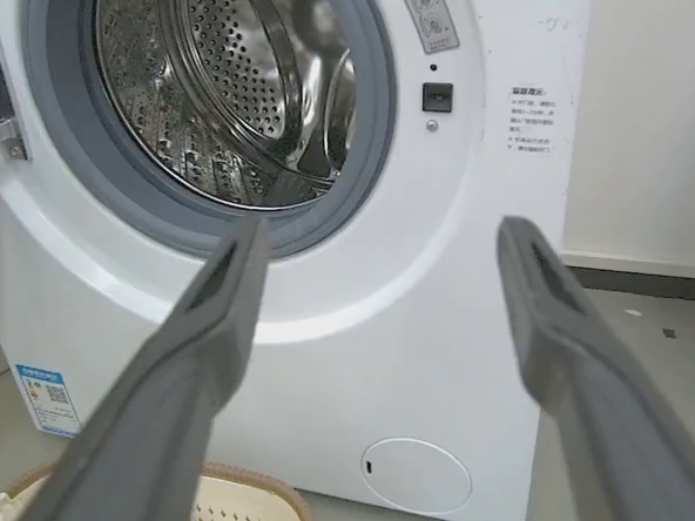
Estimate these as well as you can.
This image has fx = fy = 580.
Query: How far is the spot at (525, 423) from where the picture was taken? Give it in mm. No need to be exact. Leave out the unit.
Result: 527
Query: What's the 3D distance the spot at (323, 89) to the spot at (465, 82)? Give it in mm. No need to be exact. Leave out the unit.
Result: 461
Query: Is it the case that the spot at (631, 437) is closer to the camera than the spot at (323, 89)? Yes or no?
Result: yes
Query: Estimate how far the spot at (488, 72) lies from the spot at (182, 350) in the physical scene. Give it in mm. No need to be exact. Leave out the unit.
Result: 343
